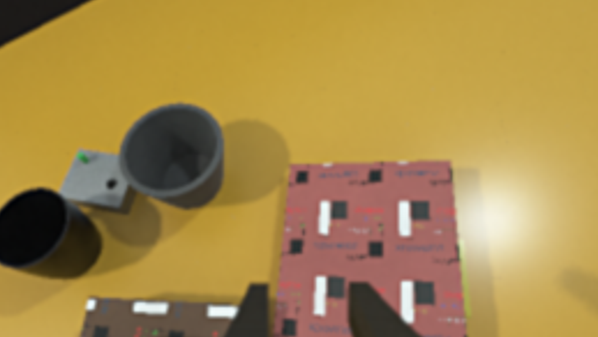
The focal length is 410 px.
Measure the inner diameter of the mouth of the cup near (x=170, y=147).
3 inches.
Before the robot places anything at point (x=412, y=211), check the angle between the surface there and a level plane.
9°.
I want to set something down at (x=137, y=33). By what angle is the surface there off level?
0°.
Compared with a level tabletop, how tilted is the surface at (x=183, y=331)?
0°.
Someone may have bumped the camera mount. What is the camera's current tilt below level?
63°.
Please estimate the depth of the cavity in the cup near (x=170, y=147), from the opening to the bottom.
2 inches.
